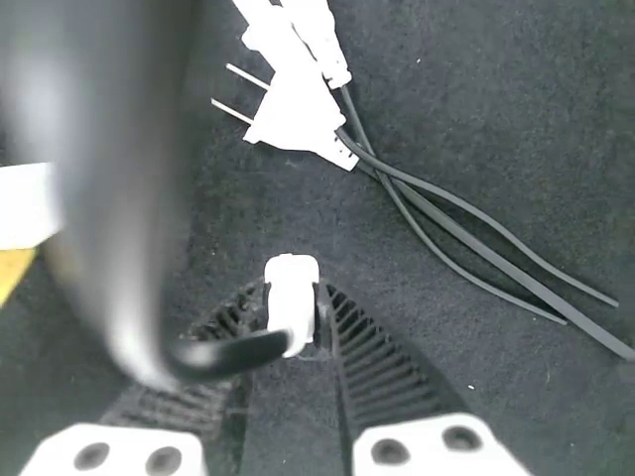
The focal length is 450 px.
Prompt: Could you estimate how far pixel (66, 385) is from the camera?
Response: 190 millimeters

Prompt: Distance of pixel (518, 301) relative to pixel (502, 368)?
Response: 30 millimeters

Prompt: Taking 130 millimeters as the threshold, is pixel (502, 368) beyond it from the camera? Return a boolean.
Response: True

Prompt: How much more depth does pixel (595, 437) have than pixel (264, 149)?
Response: 33 millimeters

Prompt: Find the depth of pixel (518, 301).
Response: 175 millimeters

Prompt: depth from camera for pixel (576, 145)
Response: 160 millimeters

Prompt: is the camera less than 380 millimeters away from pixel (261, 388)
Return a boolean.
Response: True

